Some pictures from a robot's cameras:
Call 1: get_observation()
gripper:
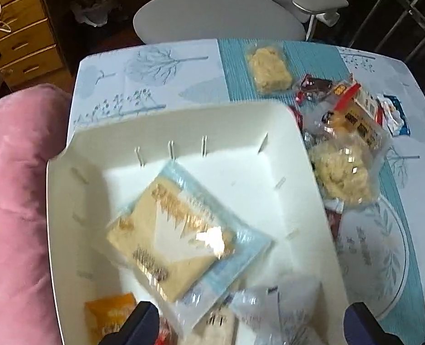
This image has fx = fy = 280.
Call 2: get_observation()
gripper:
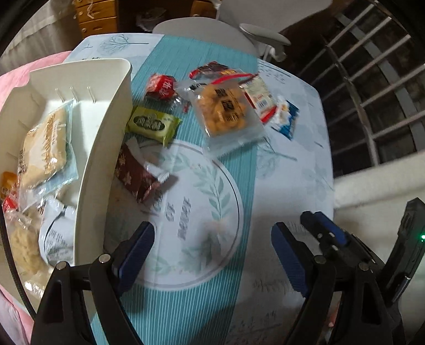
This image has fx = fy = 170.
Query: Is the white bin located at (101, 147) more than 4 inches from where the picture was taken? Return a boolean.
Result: True
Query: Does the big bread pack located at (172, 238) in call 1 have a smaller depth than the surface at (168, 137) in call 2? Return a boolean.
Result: False
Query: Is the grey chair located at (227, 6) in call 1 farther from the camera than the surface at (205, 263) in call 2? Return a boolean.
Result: True
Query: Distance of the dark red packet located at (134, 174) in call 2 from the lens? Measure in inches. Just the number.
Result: 7.2
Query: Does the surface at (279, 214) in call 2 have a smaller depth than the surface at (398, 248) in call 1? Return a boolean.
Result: True
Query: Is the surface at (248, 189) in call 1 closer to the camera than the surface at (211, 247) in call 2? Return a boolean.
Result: False
